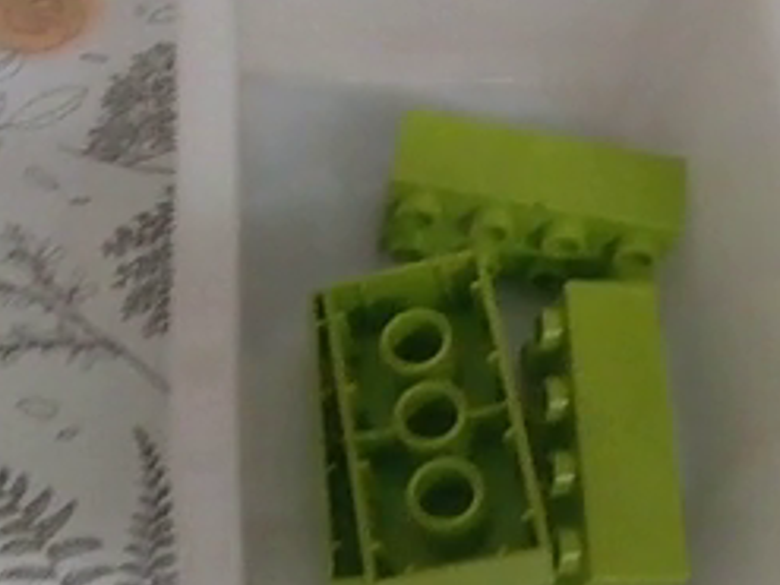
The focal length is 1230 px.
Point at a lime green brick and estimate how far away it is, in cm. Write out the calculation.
Position in the image: (560, 207)
Edges: (393, 181), (683, 227)
Span in pixels = √((683 - 393)² + (227 - 181)²) = 294 px
Actual span ≈ 6.3 cm
Distance from the camera = focal length × actual span / span in pixels = 1230 × 6.3 / 294 = 26.4 cm
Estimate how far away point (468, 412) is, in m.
0.228
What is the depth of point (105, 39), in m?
0.313
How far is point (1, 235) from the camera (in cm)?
28.9
